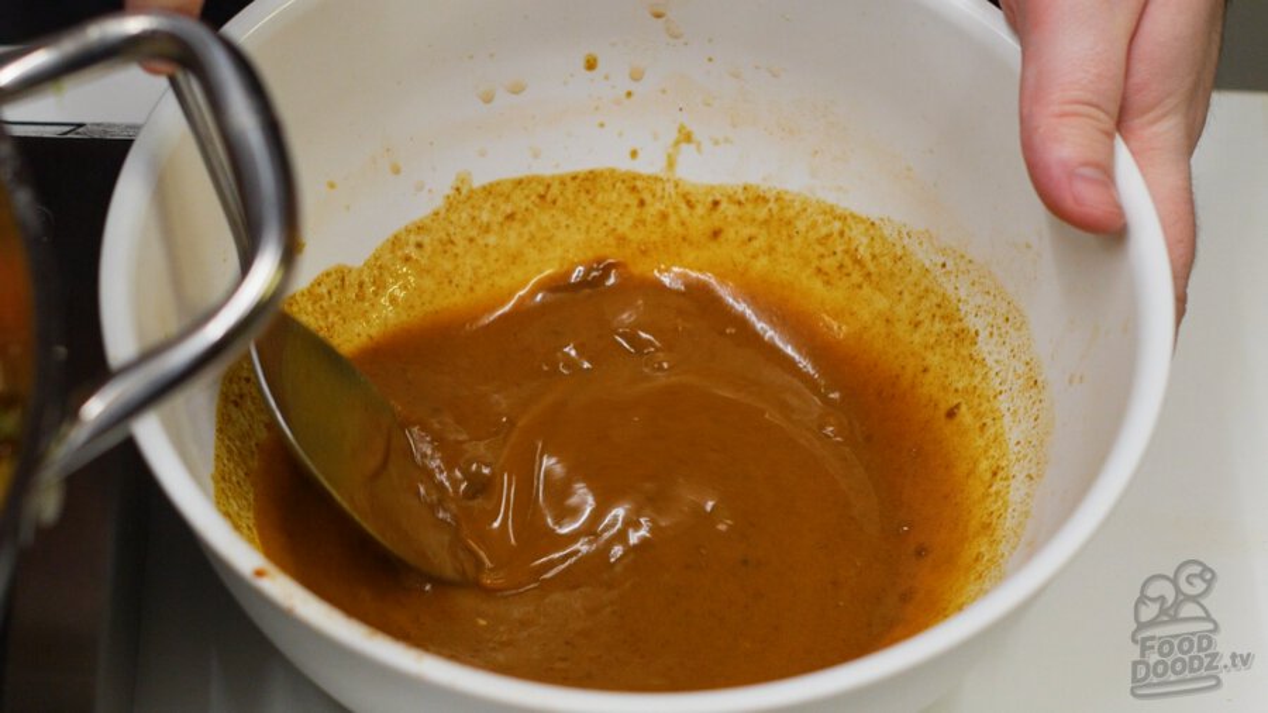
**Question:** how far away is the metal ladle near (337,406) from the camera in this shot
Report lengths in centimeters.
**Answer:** 48.6 cm

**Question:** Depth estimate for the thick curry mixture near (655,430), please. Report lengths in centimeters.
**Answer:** 51.0 cm

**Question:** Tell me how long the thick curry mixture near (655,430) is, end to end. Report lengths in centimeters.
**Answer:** 21.4 cm

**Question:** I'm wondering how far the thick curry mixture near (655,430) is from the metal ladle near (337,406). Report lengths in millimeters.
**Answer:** 83 mm

